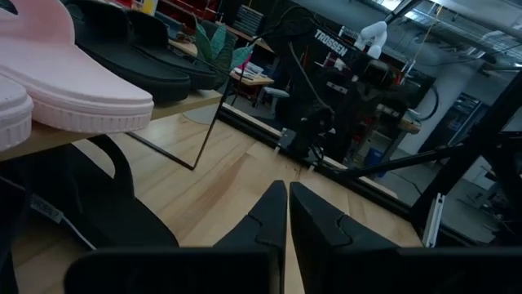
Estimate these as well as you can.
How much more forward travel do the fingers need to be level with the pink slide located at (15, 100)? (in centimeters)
roughly 2.6 centimeters
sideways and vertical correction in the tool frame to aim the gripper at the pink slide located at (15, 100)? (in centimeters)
left 12.6 centimeters, up 3.5 centimeters
